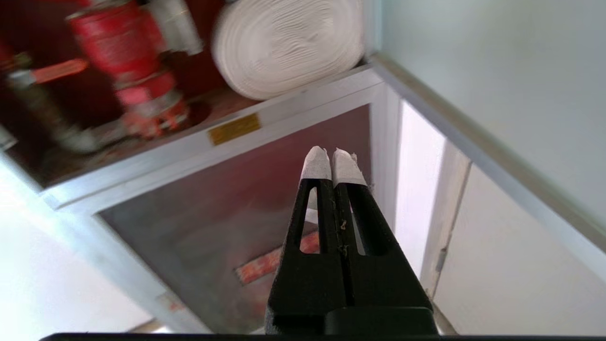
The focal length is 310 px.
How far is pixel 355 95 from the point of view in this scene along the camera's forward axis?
0.612 m

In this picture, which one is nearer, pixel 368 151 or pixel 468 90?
pixel 468 90

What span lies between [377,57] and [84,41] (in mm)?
470

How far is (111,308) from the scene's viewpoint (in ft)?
3.286

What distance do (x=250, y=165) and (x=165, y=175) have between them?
0.522 ft

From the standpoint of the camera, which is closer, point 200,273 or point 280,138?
point 280,138

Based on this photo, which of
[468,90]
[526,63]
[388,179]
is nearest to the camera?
[526,63]

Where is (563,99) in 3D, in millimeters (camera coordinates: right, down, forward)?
(228, -62, 264)

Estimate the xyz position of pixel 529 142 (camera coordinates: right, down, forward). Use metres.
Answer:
(0.232, -0.028, 0.309)

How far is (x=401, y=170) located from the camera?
0.785 m

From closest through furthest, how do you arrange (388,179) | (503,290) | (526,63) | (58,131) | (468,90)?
(526,63) < (468,90) < (58,131) < (503,290) < (388,179)

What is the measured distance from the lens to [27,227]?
28.79 inches

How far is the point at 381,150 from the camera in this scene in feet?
2.398

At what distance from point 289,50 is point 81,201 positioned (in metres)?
0.442

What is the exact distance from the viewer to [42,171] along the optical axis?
503 millimetres

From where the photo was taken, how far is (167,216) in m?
0.609

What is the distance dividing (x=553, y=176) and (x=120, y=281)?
76.5 centimetres

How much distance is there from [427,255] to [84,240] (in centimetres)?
80.8

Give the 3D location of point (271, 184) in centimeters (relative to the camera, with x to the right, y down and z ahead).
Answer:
(-6.9, 2.9, 66.8)

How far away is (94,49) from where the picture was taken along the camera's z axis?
0.446 m

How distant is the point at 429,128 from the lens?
0.613 m

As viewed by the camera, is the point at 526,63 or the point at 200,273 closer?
the point at 526,63

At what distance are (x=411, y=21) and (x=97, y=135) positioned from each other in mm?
552
